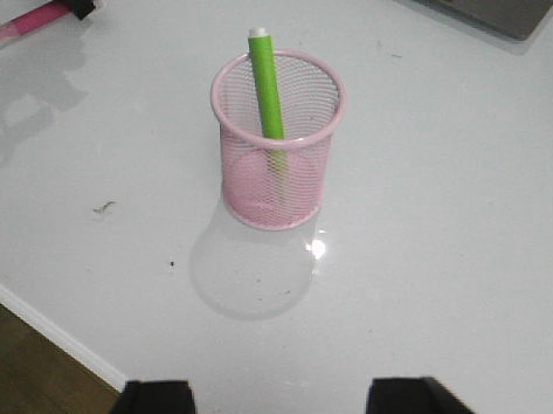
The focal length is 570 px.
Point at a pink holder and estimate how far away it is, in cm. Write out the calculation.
Position in the image: (272, 178)
Edges: (221, 147), (333, 133)
Apparent size = sqrt((333 - 221)**2 + (147 - 133)**2) = 113 px
Physical size ~ 7.4 cm
Distance from the camera = focal length * physical size / apparent size = 570 * 7.4 / 113 = 37.3 cm
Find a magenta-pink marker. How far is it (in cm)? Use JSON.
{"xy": [9, 32], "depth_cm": 53.2}
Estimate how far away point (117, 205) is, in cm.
45.0
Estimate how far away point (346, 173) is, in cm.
47.5
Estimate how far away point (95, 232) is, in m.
0.437
